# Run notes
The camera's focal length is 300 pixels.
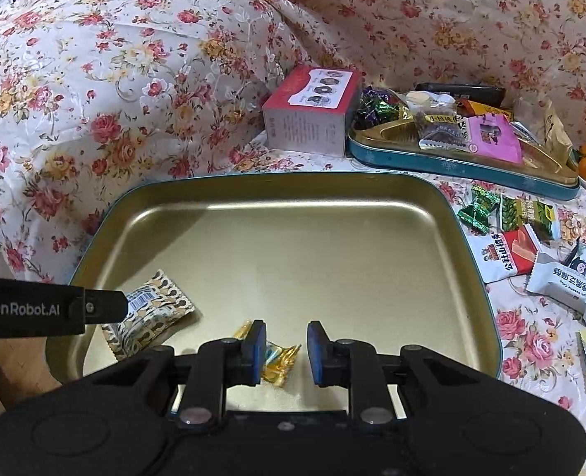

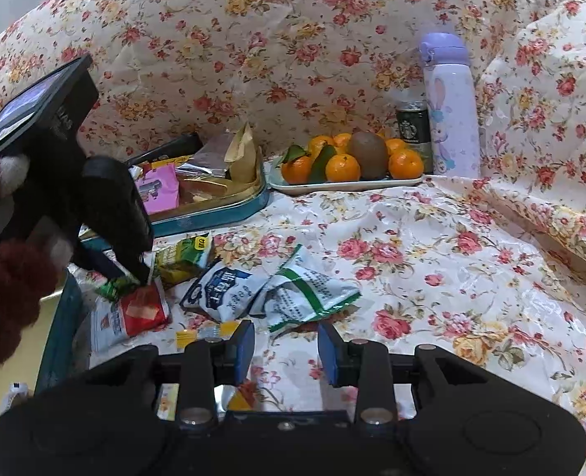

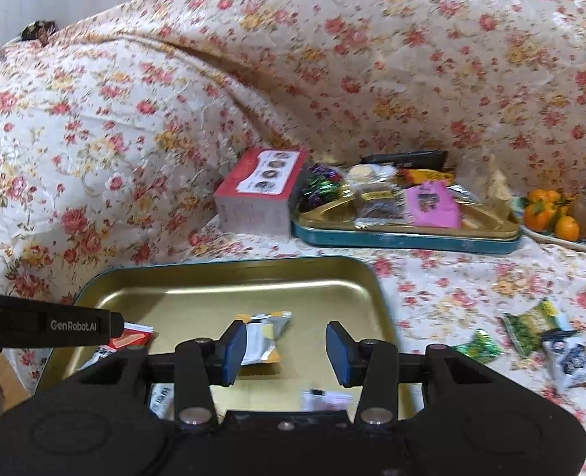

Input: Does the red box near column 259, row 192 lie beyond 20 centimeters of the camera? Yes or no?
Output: yes
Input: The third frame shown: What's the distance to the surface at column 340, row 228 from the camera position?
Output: 35.7 centimeters
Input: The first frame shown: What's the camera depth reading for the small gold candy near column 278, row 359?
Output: 17.2 centimeters
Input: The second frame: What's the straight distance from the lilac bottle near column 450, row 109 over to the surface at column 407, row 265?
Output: 20.8 centimeters
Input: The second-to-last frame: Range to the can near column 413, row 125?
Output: 37.2 centimeters
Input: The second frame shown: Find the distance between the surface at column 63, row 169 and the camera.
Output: 13.3 centimeters
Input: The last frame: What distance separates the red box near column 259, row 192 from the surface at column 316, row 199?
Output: 7.3 centimeters
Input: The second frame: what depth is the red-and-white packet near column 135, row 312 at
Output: 22.8 centimeters
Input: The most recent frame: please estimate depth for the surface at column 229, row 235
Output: 41.6 centimeters
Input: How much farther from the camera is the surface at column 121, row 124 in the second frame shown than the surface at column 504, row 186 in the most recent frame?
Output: 7.0 centimeters
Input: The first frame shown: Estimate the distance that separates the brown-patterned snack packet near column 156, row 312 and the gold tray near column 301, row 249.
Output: 12.5 centimeters
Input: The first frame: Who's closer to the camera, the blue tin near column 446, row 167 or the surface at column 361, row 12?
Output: the blue tin near column 446, row 167
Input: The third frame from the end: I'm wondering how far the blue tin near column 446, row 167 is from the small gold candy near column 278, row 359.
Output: 25.9 centimeters
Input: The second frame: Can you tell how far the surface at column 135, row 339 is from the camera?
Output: 21.3 centimeters
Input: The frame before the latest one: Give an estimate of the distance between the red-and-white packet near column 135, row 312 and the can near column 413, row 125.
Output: 38.8 centimeters
